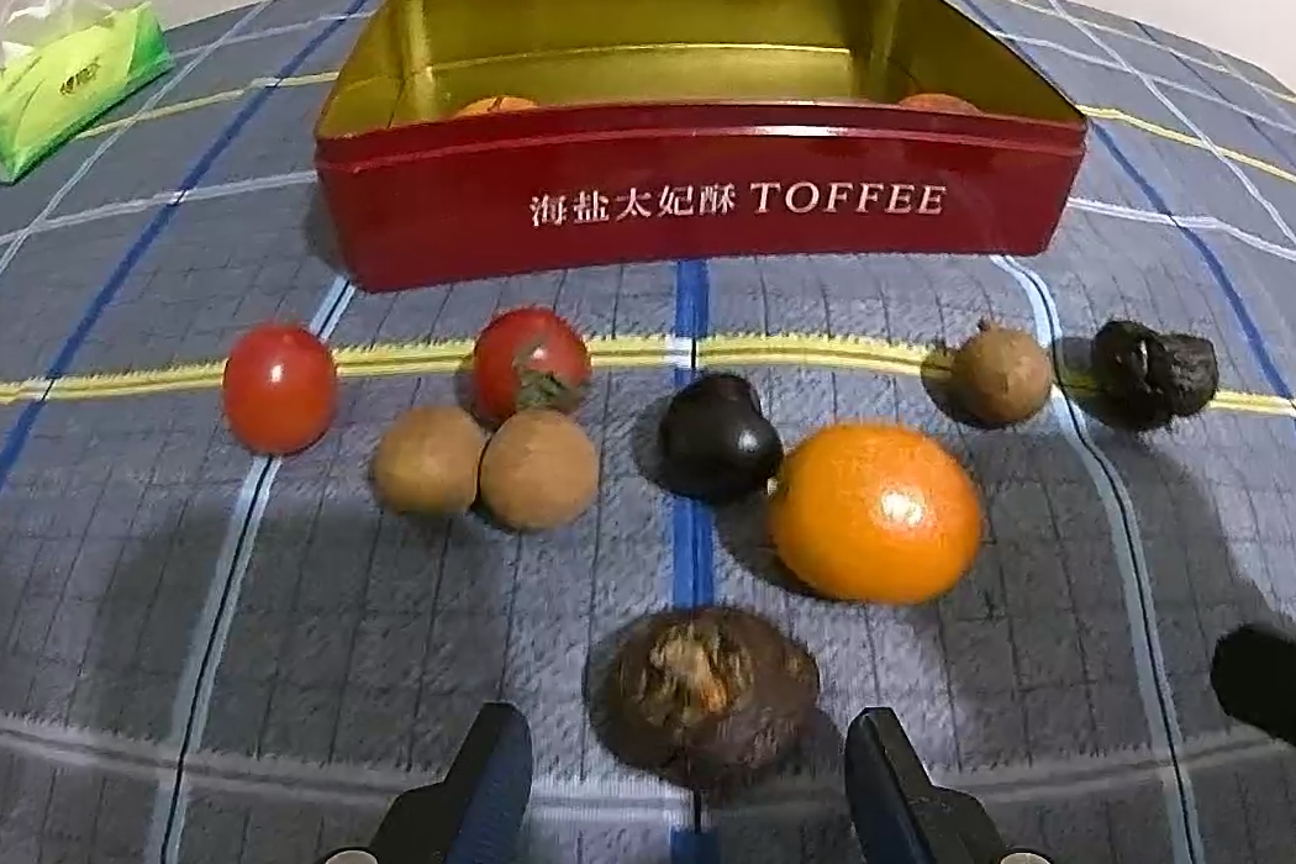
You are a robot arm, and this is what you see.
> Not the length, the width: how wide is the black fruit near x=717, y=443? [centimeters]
2.4
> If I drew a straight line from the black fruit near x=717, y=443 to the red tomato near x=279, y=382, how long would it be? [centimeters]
9.8
